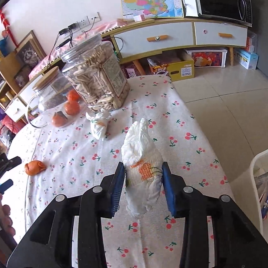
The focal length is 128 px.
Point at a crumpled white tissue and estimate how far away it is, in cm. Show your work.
Pixel: (141, 148)
Edges: (125, 169), (162, 165)
Size in pixels = √((162 - 125)² + (169 - 165)²) = 37 px
Real size ≈ 3.2 cm
Distance from the camera = focal length · real size / size in pixels = 128 · 3.2 / 37 = 11.1 cm
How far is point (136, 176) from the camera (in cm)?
10.3
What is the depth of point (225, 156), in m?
0.443
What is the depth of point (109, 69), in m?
0.200
